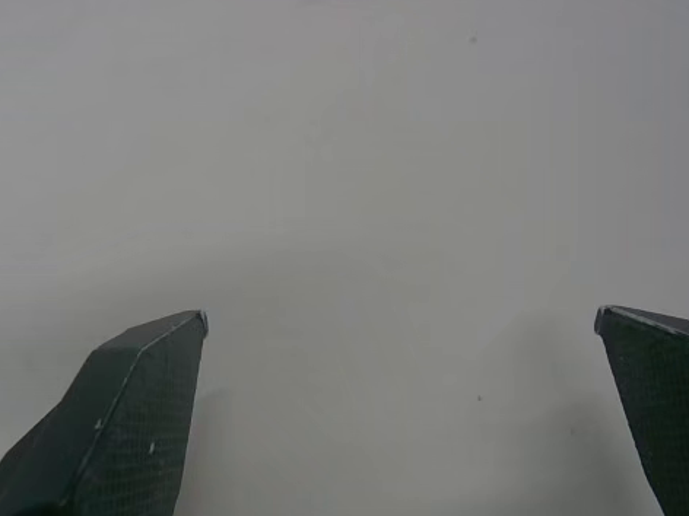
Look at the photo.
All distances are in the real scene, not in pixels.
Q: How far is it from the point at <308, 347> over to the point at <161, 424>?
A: approximately 4.3 cm
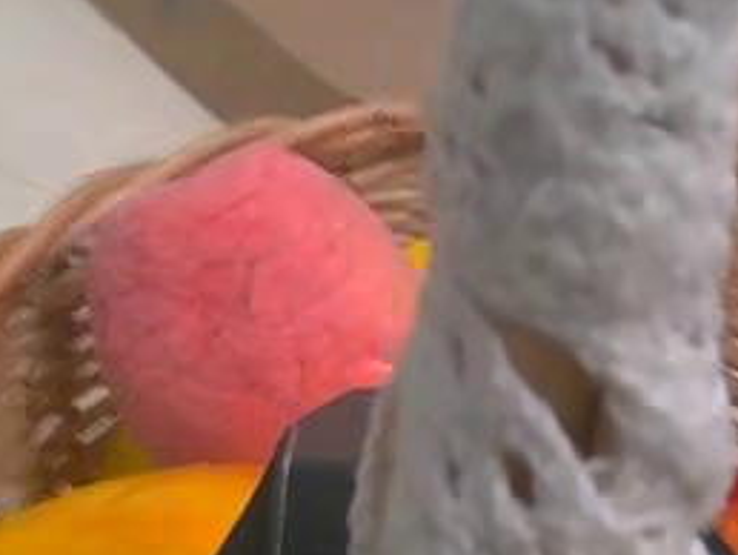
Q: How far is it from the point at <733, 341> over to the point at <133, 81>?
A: approximately 25.6 cm
